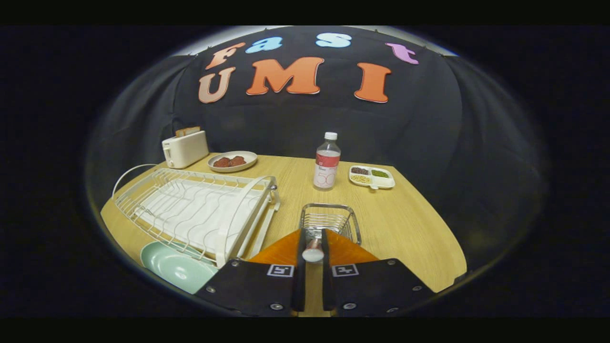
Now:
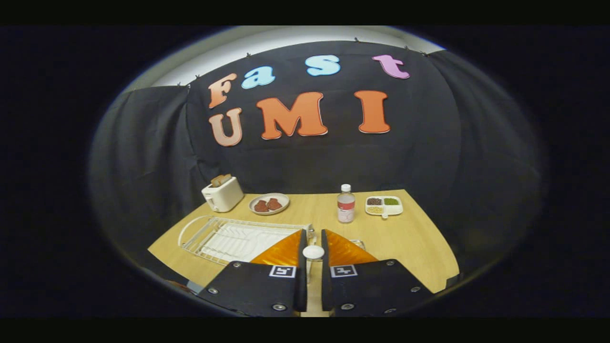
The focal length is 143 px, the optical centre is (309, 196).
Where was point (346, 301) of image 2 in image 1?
on the gripper
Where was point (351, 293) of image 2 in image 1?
on the gripper
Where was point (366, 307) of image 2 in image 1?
on the gripper
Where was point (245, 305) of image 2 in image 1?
on the gripper
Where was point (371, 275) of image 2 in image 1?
on the gripper
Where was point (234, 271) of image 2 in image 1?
on the gripper
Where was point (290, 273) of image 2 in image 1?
on the gripper
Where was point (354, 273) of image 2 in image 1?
on the gripper
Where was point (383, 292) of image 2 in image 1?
on the gripper
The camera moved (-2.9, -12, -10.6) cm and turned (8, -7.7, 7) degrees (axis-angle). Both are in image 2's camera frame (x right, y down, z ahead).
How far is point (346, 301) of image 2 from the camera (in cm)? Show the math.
Match in image 1: it moves with the camera, so can't triangulate
Depth ~ 5.1 cm
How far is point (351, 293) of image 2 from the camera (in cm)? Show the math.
Match in image 1: it moves with the camera, so can't triangulate
Depth ~ 5.6 cm
